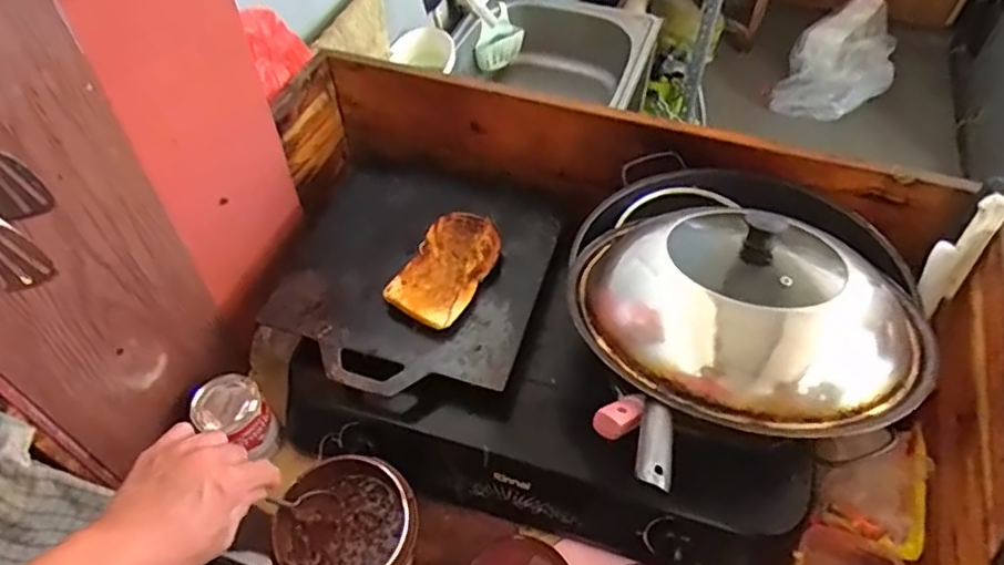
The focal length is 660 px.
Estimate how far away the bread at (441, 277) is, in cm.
74.9
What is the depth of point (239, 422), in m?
0.730
